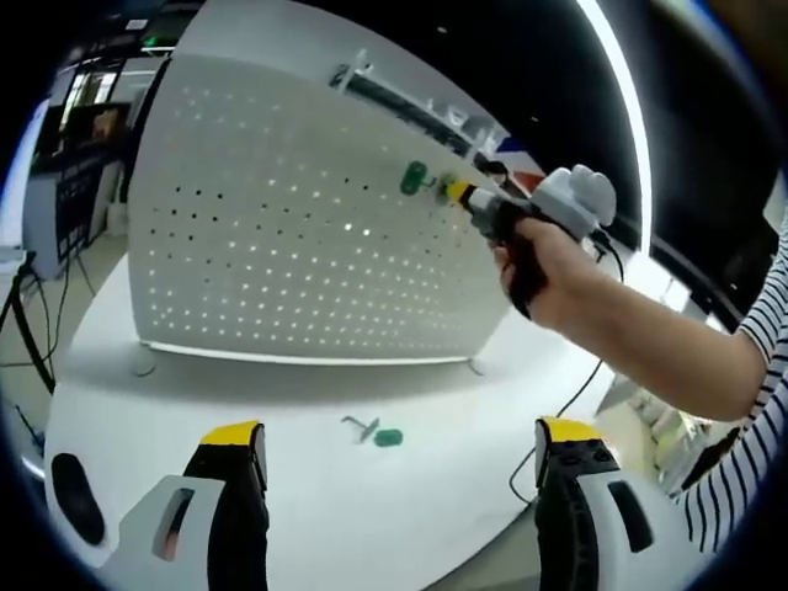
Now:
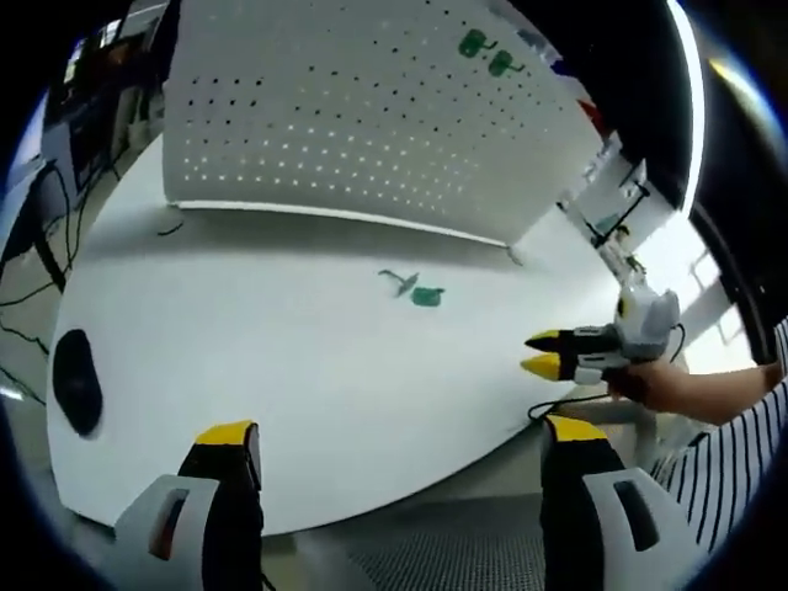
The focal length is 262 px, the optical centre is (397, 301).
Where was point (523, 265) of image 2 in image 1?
[486, 375]
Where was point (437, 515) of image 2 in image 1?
out of view
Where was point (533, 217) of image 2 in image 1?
[492, 326]
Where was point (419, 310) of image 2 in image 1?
[383, 451]
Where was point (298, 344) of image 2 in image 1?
[274, 494]
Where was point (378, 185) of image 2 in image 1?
[334, 333]
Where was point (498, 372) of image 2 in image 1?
[466, 492]
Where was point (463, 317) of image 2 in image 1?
[427, 448]
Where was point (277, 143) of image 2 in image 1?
[235, 300]
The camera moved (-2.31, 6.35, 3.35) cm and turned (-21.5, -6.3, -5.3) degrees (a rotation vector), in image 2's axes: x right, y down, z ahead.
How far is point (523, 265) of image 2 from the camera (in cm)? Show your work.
Same point in image 1: (486, 375)
Lens distortion: too large to triangulate
Depth by eye ≈ 59.5 cm
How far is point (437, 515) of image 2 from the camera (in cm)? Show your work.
Same point in image 1: out of view, so can't triangulate
Depth by eye ≈ 19.4 cm
